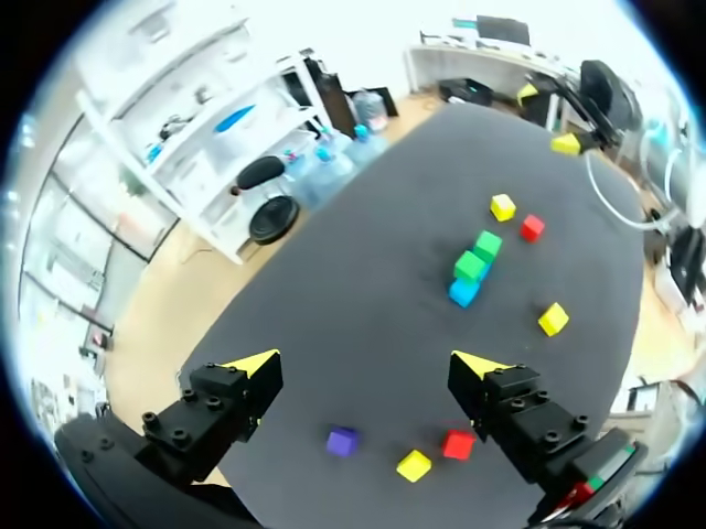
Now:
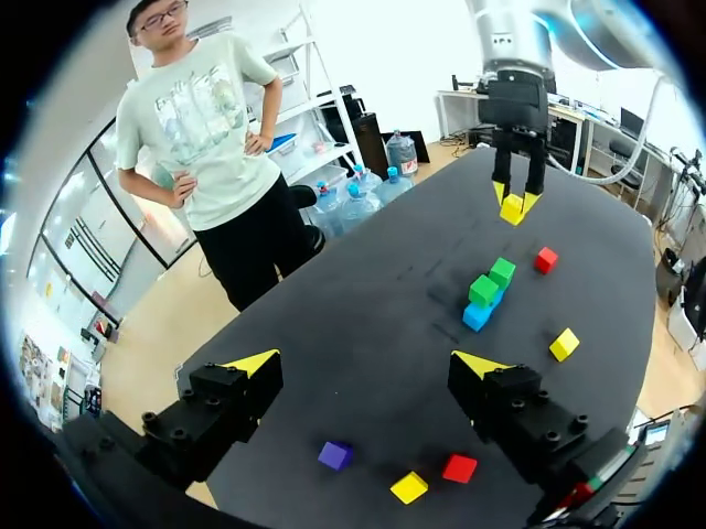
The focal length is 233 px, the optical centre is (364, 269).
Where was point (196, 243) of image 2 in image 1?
[173, 229]
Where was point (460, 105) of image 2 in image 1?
[428, 57]
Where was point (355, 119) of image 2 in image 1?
[318, 80]
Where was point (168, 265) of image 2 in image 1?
[148, 258]
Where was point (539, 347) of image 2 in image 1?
[528, 321]
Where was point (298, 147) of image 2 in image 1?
[260, 117]
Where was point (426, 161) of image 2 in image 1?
[395, 115]
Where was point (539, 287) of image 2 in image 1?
[526, 256]
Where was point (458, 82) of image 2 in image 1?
[425, 35]
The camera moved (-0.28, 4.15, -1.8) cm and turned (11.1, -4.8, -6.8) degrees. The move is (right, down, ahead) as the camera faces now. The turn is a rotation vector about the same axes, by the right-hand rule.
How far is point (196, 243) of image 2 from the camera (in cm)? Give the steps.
In image 1: (173, 229)
Lens distortion: too large to triangulate
Depth by eye ≈ 262.3 cm
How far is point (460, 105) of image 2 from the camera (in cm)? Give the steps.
In image 1: (428, 57)
Lens distortion: too large to triangulate
Depth by eye ≈ 224.9 cm
